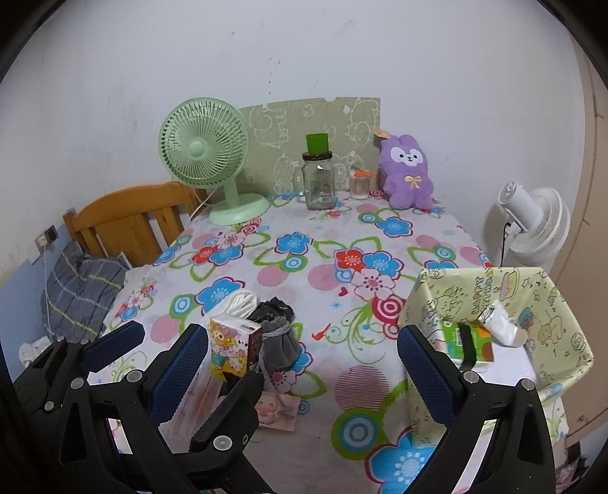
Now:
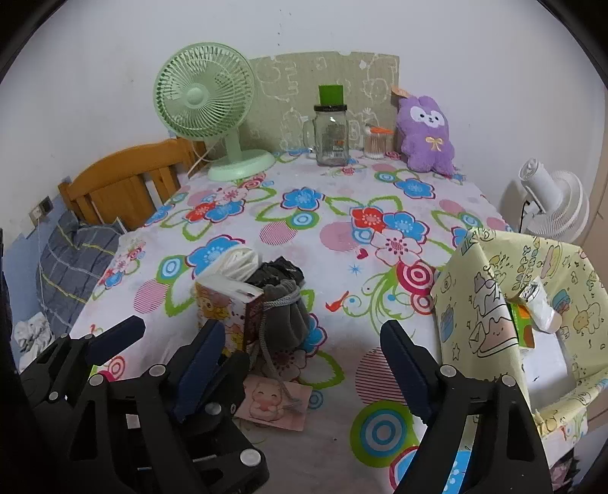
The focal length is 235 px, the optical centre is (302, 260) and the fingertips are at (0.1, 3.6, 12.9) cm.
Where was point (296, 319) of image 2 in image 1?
[287, 346]
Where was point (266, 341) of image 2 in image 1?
[265, 363]
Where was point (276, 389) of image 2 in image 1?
[273, 399]
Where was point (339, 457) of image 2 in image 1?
[323, 452]
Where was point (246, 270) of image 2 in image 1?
[247, 309]
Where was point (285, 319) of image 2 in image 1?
[278, 346]
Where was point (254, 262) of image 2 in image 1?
[254, 303]
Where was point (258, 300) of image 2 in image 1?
[258, 332]
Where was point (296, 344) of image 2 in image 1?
[288, 365]
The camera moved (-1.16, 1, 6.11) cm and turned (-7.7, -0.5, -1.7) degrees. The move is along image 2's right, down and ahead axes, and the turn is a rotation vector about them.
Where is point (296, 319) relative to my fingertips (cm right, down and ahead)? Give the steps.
Same point in image 1: (287, 346)
Lens distortion: small
Corrected for the turn = (287, 346) rotated by (7.7, 0.5, 1.7) degrees = (288, 311)
Shift in x = 288 - 296 = -8 px, too small to triangulate
Estimated depth ≈ 18.2 cm
Right of the camera = (x - centre x) * depth / focal length = (296 - 302) * 18.2 / 235 = -0.5 cm
Down from the camera = (y - centre y) * depth / focal length = (319 - 260) * 18.2 / 235 = 4.6 cm
Offset = (right, down, depth) - fingertips = (-0.5, 4.6, 18.2) - (0.1, 3.6, 12.9) = (-0.6, 1.0, 5.3) cm
If I closed now, would that point be between the fingertips? no
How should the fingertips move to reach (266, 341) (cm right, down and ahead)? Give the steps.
Same point in image 1: (265, 363)
Lens distortion: too large to triangulate
Estimated depth ≈ 17.0 cm
Right of the camera ≈ -2.7 cm
Down from the camera ≈ 6.2 cm
Offset = (right, down, depth) - fingertips = (-2.7, 6.2, 17.0) - (0.1, 3.6, 12.9) = (-2.8, 2.6, 4.1) cm
If I closed now, would that point be between the fingertips? no
